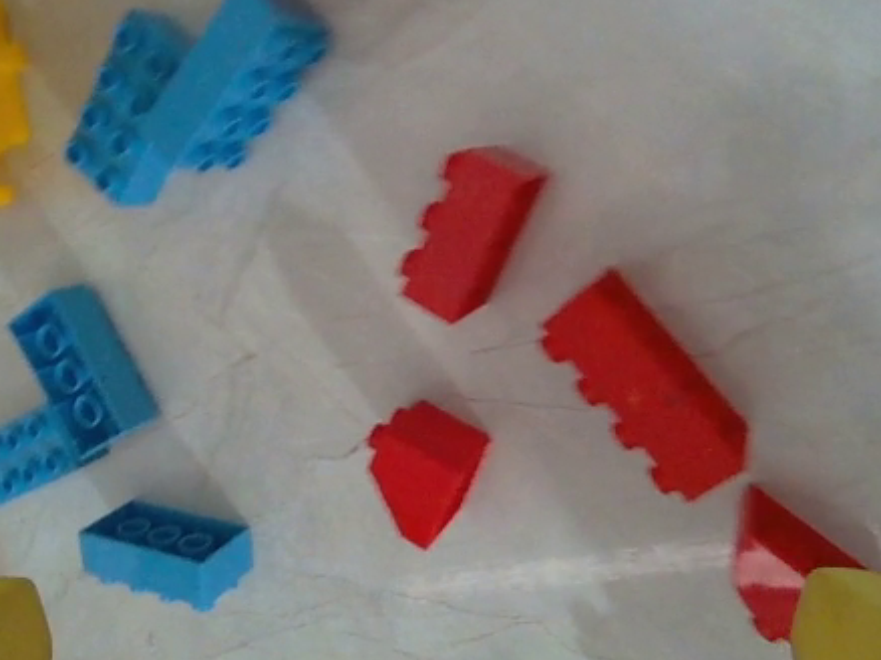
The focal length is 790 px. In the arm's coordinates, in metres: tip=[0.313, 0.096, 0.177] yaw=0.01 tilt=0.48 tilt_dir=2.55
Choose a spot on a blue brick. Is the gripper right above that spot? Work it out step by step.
Blue brick: at (169, 554)
Spot straight below the gripper: (611, 356)
Offset right in the picture ≈ -0.165 m
Offset up in the picture ≈ -0.095 m
Picture right, in the arm's axes = (cos(yaw), sin(yaw)) = (cos(0.01), sin(0.01)) = (1.000, 0.010)
Picture up, in the arm's axes = (-sin(yaw), cos(yaw)) = (-0.010, 1.000)
Move = offset right × picture right + offset up × picture up = -0.165 × (1.000, 0.010) + (-0.095) × (-0.010, 1.000) = (-0.164, -0.097) m
Target = tip + move = (0.313, 0.096) + (-0.164, -0.097) = (0.149, -0.001) m
Length of the move = √((-0.164)² + (-0.097)²) = 0.191 m
Lined up (within 0.02 m)? 0.191 ≥ 0.02, so no
